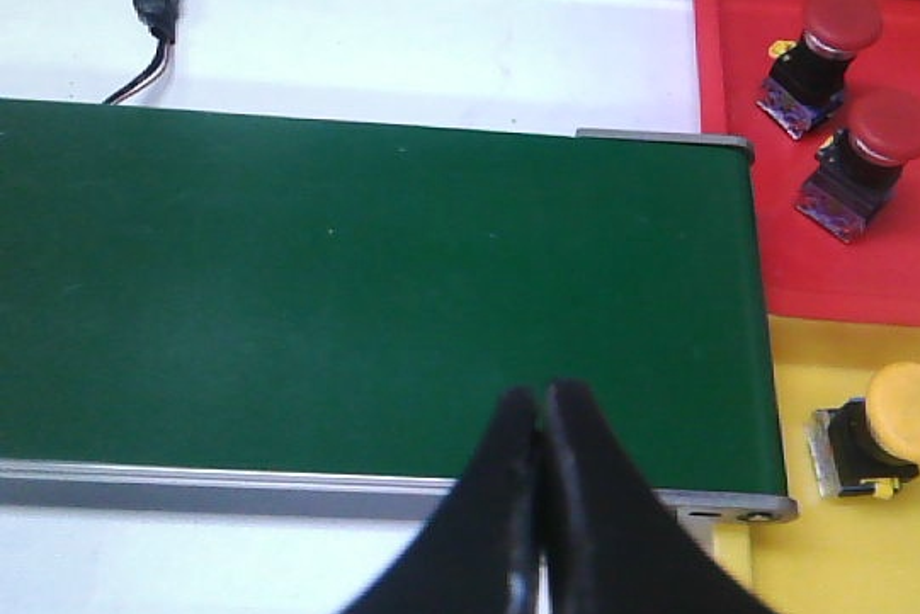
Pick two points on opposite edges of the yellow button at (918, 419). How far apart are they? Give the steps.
Real span ≈ 3.5 cm
Edge pixels: (918, 364), (918, 461)
Span in pixels = 461 - 364 = 97 px
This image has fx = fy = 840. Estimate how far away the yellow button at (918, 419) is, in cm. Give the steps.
Distance from the camera = focal length · real span / span in pixels = 840 · 3.5 / 97 = 30.3 cm
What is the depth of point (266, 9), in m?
0.477
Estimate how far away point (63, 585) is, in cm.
32.2
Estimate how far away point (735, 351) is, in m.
0.320
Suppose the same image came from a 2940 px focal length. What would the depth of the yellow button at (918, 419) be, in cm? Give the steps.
Distance from the camera = focal length · real span / span in pixels = 2940 · 3.5 / 97 = 106.1 cm
